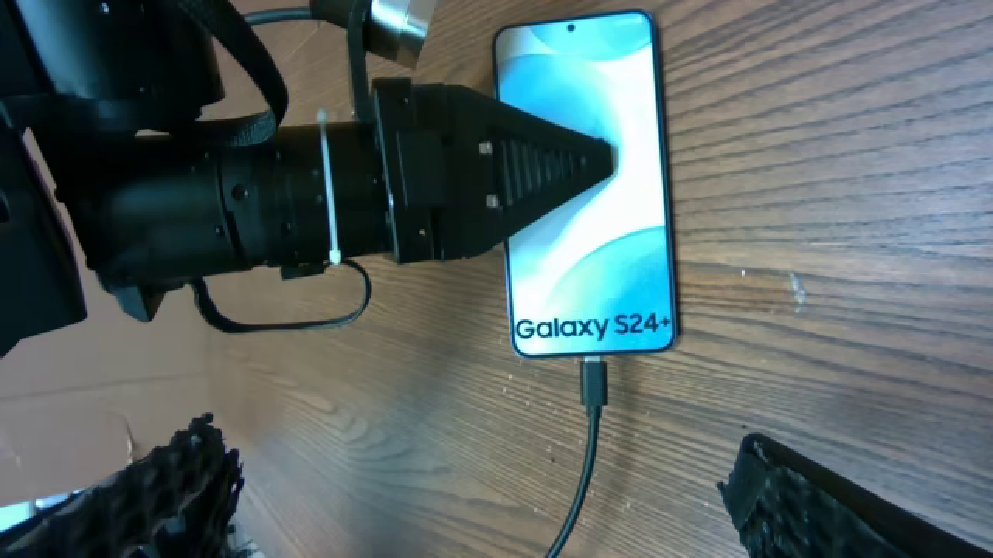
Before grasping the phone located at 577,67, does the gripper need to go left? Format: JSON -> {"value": false}
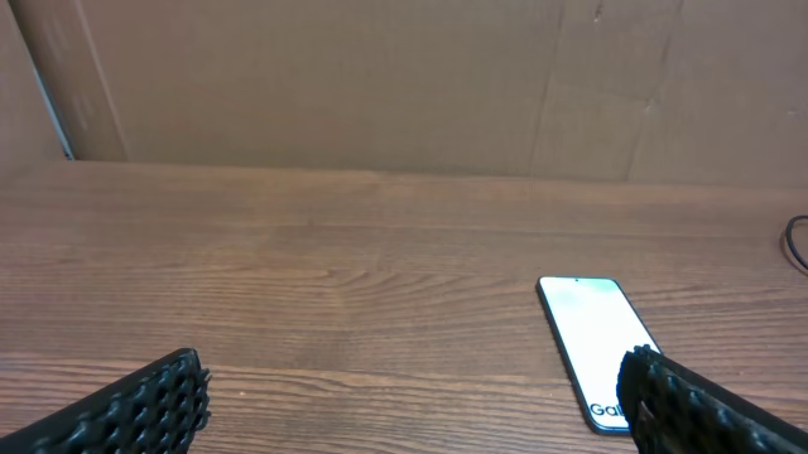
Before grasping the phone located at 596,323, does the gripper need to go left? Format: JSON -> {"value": false}
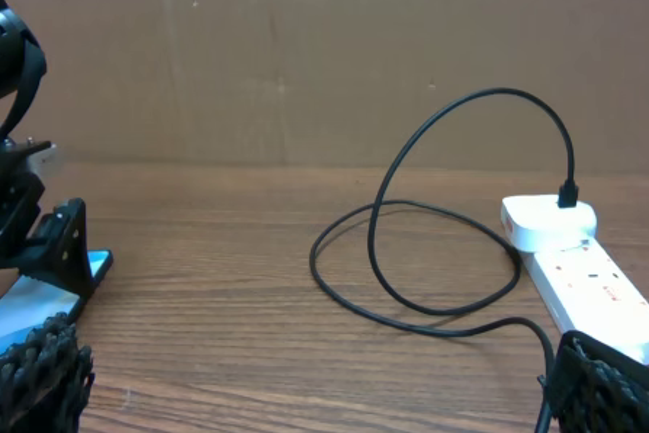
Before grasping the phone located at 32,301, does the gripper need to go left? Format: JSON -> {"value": true}
